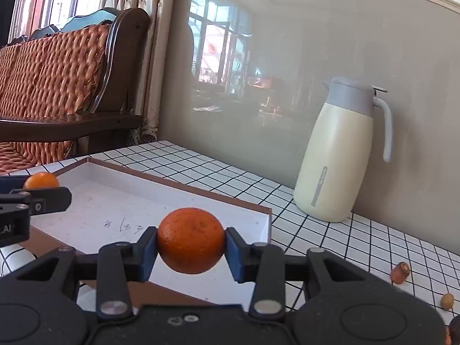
(1) depth of the orange fruit at (x=191, y=236)
Give it in millimeters.
Solution: 119 millimeters.
(2) What gripper opening do I need for the orange fruit at (x=191, y=236)? Give it in millimeters.
Solution: 32 millimeters.
(3) Estimate how far from the lens the cream thermos jug at (x=338, y=149) is. Give it in millimeters.
Solution: 413 millimeters.
